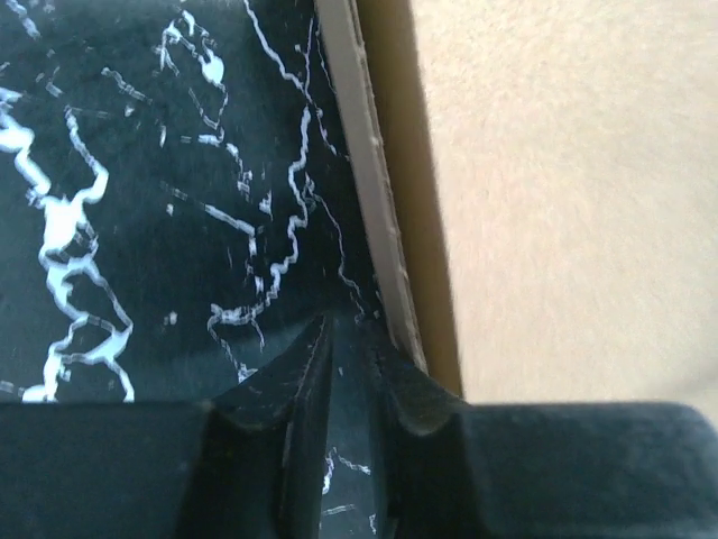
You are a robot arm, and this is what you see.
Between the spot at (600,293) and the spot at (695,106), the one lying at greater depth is the spot at (600,293).
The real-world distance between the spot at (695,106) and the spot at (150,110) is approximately 199mm.
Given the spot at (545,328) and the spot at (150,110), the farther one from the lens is the spot at (545,328).
